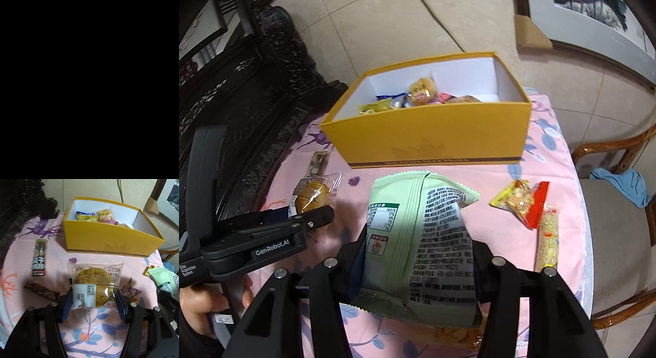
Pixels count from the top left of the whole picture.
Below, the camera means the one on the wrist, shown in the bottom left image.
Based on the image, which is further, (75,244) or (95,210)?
(95,210)

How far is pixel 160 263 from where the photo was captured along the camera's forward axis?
0.974 feet

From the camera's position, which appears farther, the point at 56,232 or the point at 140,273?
the point at 56,232

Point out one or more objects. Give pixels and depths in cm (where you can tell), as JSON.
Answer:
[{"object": "clear-wrapped cake", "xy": [95, 283]}, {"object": "counter", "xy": [55, 261], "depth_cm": 24.9}, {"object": "yellow box", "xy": [111, 239], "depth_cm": 21.5}]

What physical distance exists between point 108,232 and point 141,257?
0.648 feet

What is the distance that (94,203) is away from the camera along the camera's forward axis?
29.4 cm

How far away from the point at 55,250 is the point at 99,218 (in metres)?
0.226

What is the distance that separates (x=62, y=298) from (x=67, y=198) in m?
0.475

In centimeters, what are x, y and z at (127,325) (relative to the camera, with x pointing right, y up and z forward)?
(10.5, -16.3, 18.2)

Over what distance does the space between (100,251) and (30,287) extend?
0.241 meters

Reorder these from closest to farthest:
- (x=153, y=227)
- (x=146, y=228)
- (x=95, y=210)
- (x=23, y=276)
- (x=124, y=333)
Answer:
(x=124, y=333) → (x=23, y=276) → (x=153, y=227) → (x=146, y=228) → (x=95, y=210)

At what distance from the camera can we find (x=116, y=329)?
0.581 ft

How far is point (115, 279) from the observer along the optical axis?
0.105 metres

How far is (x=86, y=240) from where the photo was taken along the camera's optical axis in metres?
0.220

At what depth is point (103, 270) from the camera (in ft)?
0.360

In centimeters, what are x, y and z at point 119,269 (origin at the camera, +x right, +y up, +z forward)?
(4.1, -0.2, 11.3)

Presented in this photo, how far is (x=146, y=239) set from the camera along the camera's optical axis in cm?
20.3

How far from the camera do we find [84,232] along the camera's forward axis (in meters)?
0.193
